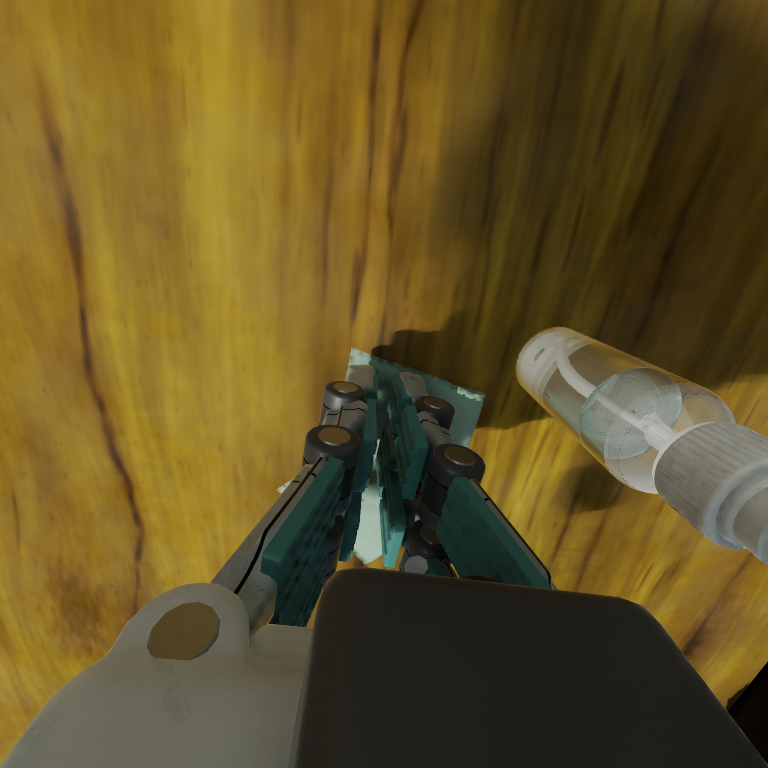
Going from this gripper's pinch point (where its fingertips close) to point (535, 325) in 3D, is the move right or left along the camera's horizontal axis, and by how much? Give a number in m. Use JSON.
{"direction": "right", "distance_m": 0.073}

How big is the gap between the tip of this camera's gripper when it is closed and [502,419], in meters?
0.072

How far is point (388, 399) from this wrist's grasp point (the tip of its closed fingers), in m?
0.031

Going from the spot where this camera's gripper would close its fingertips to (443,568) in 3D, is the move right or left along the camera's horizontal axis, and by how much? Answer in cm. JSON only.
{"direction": "right", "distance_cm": 1.9}

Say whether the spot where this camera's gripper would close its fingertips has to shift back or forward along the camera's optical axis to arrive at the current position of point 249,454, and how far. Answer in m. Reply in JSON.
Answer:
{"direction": "forward", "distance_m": 0.037}

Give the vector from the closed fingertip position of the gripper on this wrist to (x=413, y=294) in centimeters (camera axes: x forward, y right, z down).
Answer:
(1.0, 1.6, -6.1)

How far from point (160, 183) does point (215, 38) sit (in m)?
0.052

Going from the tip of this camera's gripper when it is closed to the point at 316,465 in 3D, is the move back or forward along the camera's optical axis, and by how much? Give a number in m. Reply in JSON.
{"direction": "back", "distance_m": 0.065}

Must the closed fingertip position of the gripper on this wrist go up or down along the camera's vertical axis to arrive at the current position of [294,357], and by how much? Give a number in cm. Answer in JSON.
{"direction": "up", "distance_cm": 3.4}

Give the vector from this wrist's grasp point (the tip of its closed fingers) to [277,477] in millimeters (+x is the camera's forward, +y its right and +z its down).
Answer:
(43, -54, 28)

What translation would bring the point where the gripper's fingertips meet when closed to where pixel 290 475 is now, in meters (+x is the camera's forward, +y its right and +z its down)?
(0.043, -0.047, 0.027)

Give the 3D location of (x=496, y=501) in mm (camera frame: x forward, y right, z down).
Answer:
(203, 64, 67)

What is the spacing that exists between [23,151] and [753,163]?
0.283 meters

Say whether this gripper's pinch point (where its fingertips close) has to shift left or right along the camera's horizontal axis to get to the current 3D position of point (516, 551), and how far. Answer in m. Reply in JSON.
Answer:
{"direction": "right", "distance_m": 0.029}

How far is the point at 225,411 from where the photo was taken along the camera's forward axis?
0.576 feet

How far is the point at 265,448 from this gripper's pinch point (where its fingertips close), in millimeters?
69

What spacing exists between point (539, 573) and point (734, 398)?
0.193 metres

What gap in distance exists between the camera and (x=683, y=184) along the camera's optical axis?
0.145 metres

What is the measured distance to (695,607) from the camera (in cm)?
24.3

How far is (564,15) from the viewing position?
12.4 cm
